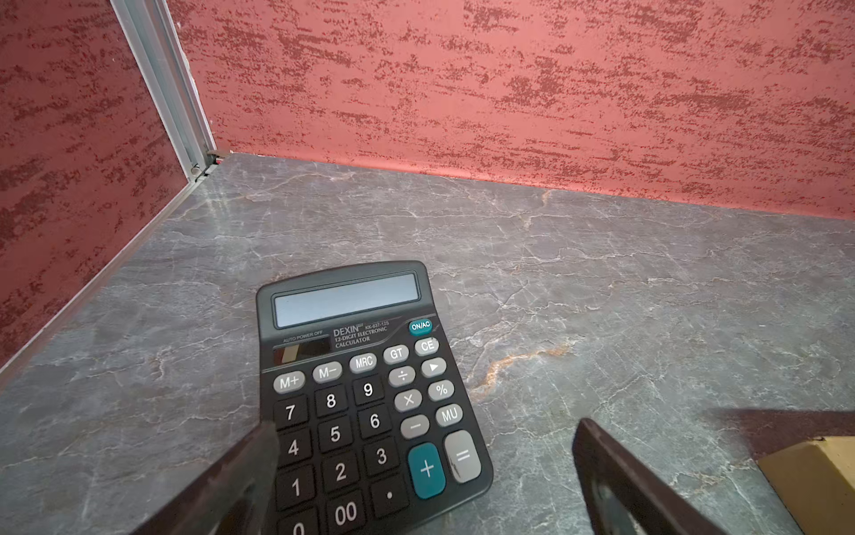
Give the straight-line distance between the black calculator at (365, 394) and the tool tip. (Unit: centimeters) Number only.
9.3

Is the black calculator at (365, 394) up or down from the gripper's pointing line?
down

